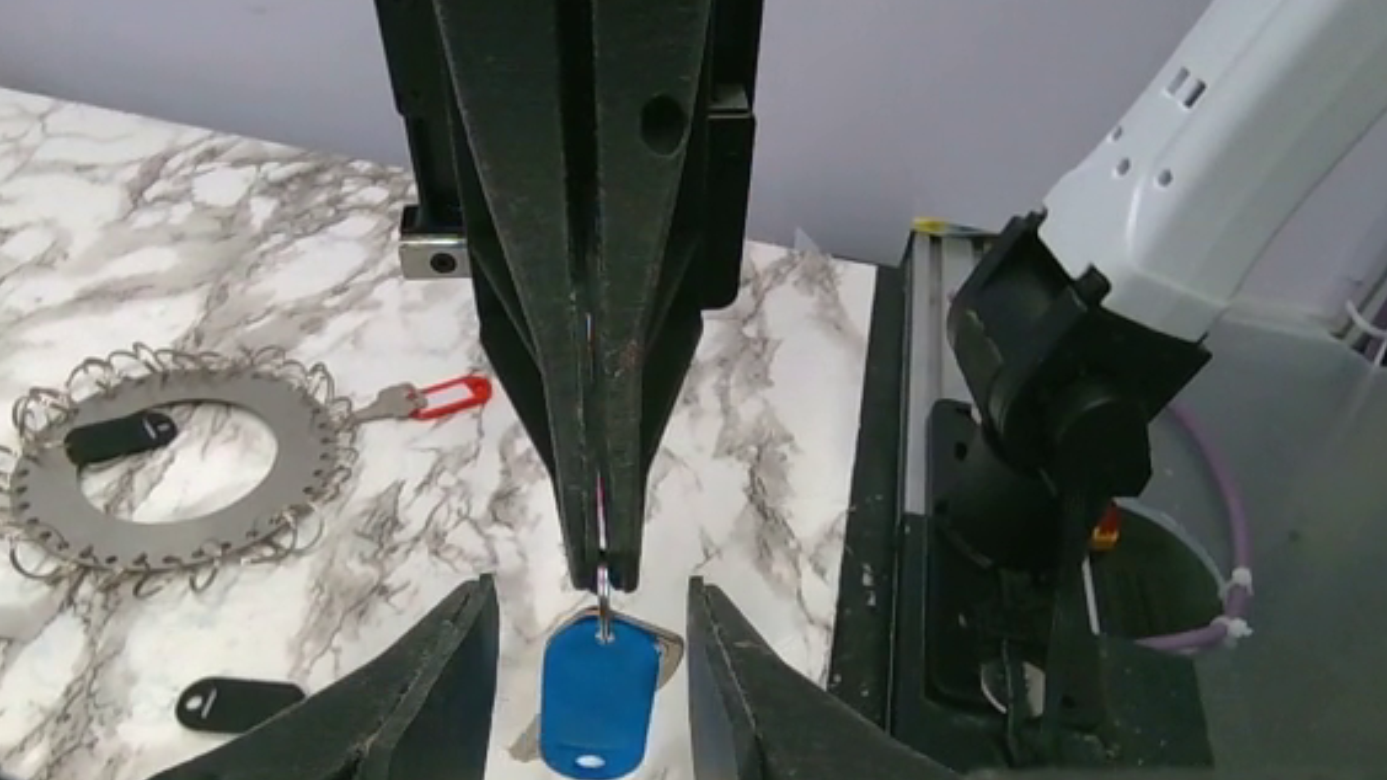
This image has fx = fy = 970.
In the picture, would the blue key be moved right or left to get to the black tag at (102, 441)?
left
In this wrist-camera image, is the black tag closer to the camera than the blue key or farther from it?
farther
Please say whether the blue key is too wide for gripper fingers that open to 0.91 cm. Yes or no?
yes
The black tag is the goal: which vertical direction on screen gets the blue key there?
up
